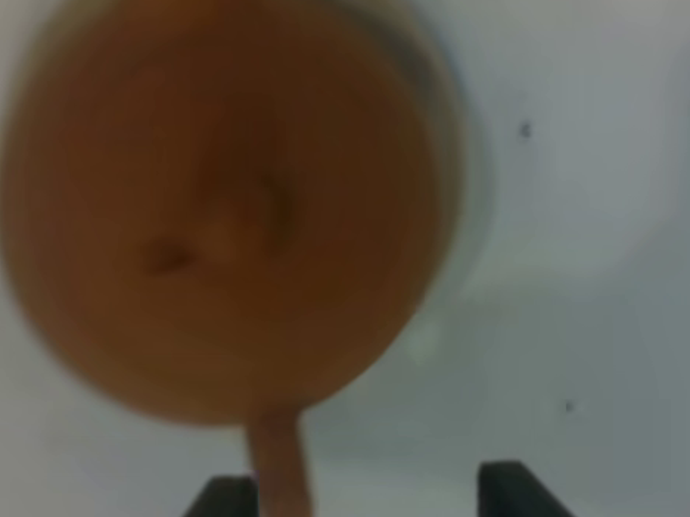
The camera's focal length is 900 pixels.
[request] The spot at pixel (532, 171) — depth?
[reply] 233 mm.
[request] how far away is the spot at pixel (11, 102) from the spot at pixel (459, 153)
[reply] About 110 mm apart.
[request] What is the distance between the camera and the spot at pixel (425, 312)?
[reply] 235 mm.
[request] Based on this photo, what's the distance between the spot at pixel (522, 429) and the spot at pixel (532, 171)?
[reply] They're about 70 mm apart.
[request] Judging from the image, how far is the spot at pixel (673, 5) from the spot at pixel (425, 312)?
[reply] Best guess: 99 mm.
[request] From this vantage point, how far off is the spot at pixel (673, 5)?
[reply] 231 mm.
